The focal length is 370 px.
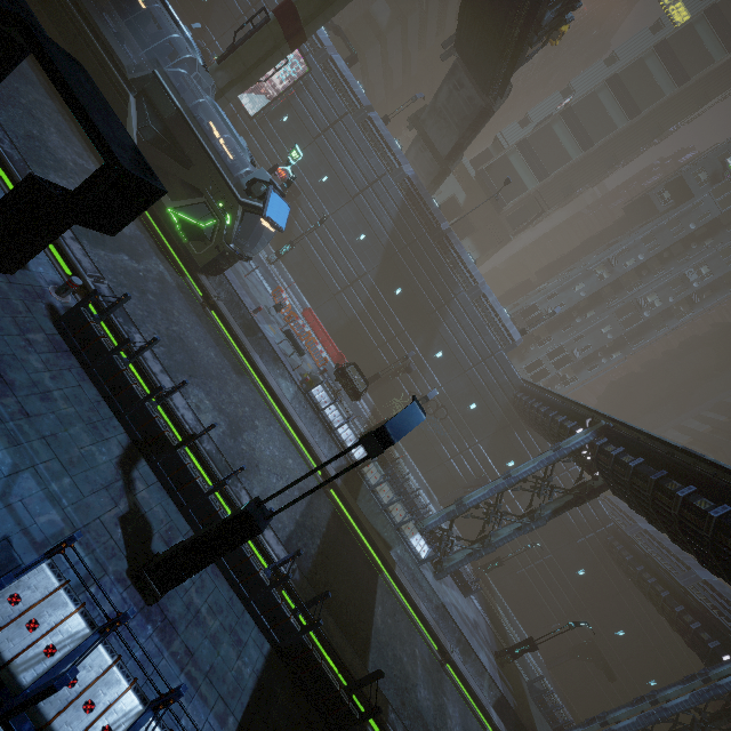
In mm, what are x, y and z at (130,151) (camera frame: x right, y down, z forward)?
(-4229, -3859, 6586)

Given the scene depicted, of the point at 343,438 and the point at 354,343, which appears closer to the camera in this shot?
the point at 343,438

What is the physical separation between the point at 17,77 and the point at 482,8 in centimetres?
2406

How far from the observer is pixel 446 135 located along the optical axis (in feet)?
106

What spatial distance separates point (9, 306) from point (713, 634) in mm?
35121

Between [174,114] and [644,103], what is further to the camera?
[644,103]

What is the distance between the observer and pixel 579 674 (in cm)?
3381

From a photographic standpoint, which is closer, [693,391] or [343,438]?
[343,438]

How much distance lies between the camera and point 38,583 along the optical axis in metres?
4.56

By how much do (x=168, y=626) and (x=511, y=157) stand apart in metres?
54.1

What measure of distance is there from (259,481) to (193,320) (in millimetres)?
7369

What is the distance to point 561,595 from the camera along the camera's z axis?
33031 millimetres

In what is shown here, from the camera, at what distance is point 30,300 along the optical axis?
7.61 m

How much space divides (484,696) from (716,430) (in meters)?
51.3

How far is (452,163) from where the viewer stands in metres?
33.5

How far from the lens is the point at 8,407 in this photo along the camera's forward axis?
6.07 metres

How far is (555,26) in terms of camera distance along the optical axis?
21.9 metres

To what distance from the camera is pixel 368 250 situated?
32.1 meters

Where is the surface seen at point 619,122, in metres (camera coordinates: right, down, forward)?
(30.42, -29.05, 43.75)

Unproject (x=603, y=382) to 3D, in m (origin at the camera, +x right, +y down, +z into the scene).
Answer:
(49.19, 3.42, 75.50)

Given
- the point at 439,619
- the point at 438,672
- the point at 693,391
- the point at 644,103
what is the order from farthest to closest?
the point at 693,391 > the point at 644,103 > the point at 439,619 > the point at 438,672

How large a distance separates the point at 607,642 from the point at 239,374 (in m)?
40.5

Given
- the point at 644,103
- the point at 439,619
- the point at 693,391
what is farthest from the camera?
the point at 693,391
